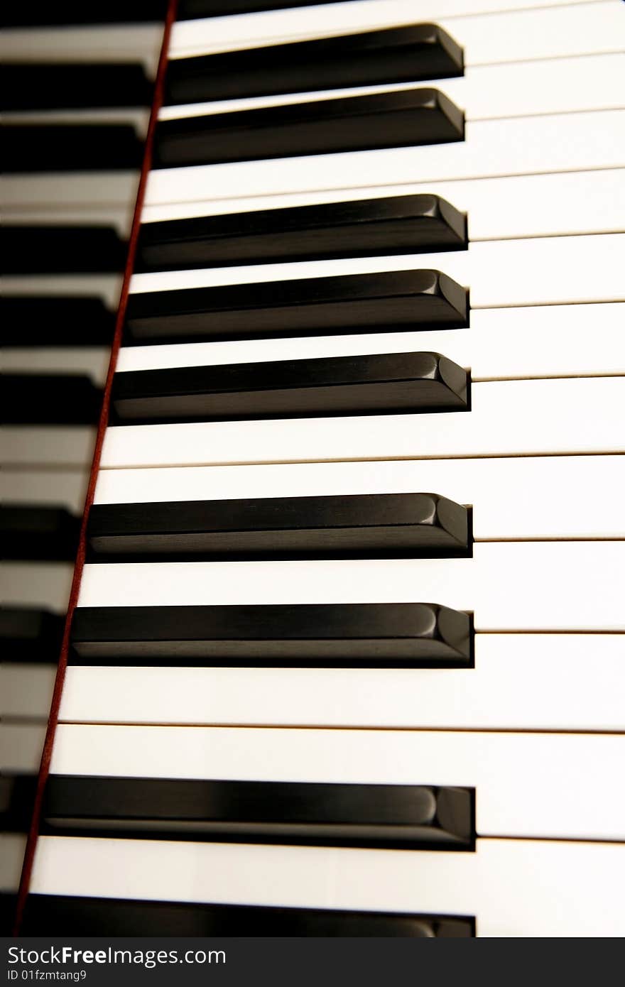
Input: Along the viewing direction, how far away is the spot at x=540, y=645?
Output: 282 mm.
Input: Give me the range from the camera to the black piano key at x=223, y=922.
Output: 276 mm.
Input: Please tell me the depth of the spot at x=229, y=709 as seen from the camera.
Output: 289 mm.
